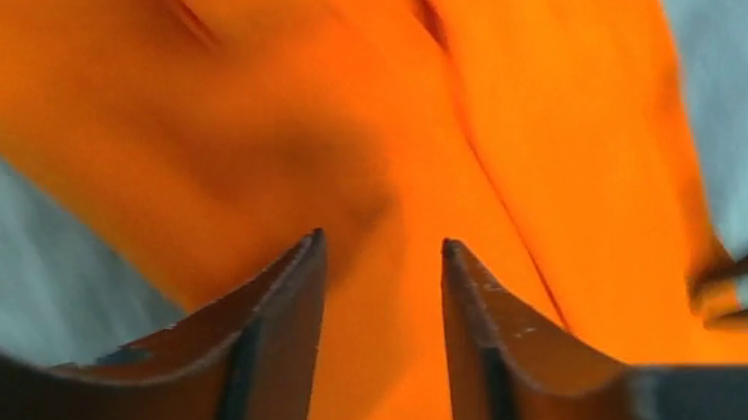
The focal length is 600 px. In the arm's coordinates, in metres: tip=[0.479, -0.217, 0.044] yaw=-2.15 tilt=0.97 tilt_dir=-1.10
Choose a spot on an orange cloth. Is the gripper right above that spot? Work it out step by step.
Orange cloth: pixel (378, 40)
Going straight down, the gripper lands at: (338, 236)
Error right in the picture ≈ 0.011 m
Error up in the picture ≈ 0.055 m
Picture right, in the arm's axes = (cos(yaw), sin(yaw)) = (cos(-2.15), sin(-2.15)) = (-0.547, -0.837)
Picture up, in the arm's axes = (-sin(yaw), cos(yaw)) = (0.837, -0.547)
Move = error right * picture right + error up * picture up = 0.011 * (-0.547, -0.837) + 0.055 * (0.837, -0.547) = (0.040, -0.039) m
Goal = tip + move = (0.479, -0.217) + (0.040, -0.039) = (0.519, -0.256) m
Length of the move = sqrt(0.040^2 + (-0.039)^2) = 0.056 m
Lined up (within 0.02 m)? 0.056 >= 0.02, so no
